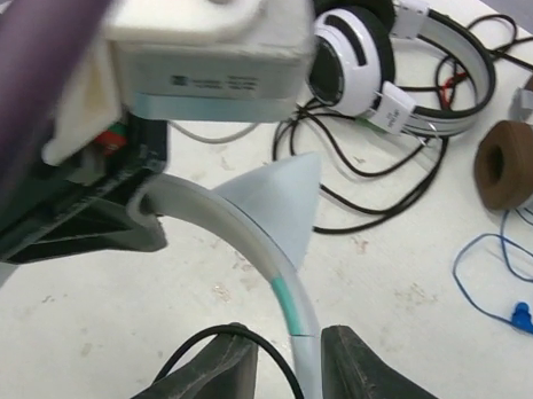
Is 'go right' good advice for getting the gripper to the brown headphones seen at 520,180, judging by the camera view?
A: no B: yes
B

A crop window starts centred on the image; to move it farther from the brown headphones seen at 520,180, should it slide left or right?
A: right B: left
B

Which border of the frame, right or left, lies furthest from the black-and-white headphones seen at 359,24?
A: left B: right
A

